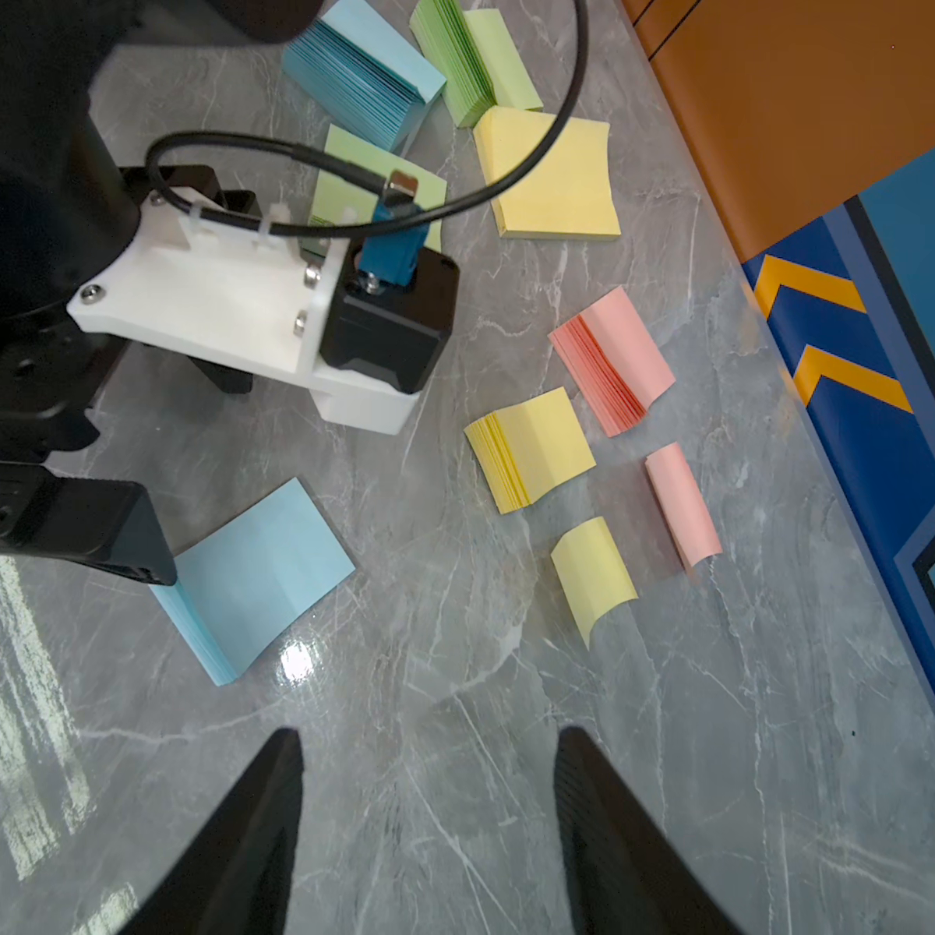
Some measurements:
**Question:** Could you tell me how far to the left or right the thin pink paper page located at x=667, y=465 is from the fingers?
**Answer:** right 0.160 metres

**Question:** Could you tell me how far to the left or right the green page located at x=516, y=92 is from the fingers?
**Answer:** right 0.058 metres

**Question:** Could you tell me how far to the left or right the blue page located at x=267, y=566 is from the fingers?
**Answer:** left 0.077 metres

**Question:** Does the TCP fall short of the thin pink paper page located at x=667, y=465 after 0.6 metres along its heading? Return a boolean.
**Answer:** false

**Question:** Tell me whether the jaws would still fall short of the blue page located at x=267, y=566 once pushed 0.063 metres along their axis. Return a boolean.
**Answer:** true

**Question:** What's the tool-frame vertical offset between the gripper's line and the green page located at x=516, y=92?
**Answer:** up 0.138 metres

